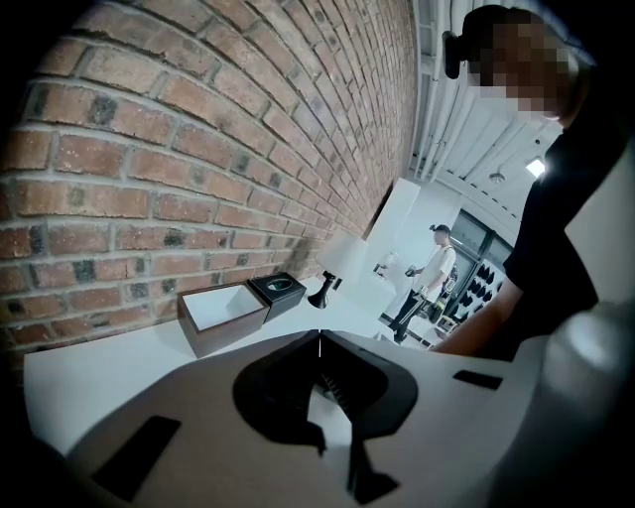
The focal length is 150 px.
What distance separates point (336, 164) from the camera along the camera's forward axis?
535 millimetres

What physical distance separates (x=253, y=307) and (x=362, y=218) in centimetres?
119.9

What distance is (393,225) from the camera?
4.989 ft

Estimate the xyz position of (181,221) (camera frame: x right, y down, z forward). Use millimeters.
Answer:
(-256, -59, 221)

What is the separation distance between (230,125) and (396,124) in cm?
115.5

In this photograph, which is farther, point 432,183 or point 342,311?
point 432,183

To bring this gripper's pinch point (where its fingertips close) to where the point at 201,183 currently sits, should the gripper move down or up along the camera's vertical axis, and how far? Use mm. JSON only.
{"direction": "up", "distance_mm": 183}

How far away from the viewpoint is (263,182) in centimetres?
33.3

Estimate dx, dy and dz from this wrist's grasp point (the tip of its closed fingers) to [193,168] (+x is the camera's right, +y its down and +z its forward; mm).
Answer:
(-220, -201, 84)

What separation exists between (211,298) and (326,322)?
45.3 cm

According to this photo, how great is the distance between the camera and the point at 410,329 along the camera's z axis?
241.9 centimetres

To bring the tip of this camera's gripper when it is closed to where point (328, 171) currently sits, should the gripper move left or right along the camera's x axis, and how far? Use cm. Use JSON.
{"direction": "right", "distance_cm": 3.6}

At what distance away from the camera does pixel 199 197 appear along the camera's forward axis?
231 millimetres

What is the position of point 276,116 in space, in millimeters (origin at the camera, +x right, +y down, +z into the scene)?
(-89, -298, 252)

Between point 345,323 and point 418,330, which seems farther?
point 418,330

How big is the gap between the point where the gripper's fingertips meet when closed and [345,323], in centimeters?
62.6

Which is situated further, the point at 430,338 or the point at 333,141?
the point at 430,338

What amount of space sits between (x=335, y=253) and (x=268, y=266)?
26.1cm

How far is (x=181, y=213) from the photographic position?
0.214m

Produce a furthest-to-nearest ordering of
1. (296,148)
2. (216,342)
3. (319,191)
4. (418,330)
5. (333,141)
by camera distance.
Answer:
(418,330)
(319,191)
(333,141)
(296,148)
(216,342)

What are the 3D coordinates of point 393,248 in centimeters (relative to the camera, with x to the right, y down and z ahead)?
(131.0, -8.2, 240.8)

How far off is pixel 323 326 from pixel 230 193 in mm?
557

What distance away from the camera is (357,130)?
508mm

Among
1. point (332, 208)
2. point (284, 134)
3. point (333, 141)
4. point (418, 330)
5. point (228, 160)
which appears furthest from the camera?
point (418, 330)

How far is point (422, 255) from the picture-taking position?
2.250 meters

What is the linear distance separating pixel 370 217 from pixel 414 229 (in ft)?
4.292

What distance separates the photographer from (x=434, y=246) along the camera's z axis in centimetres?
217.7
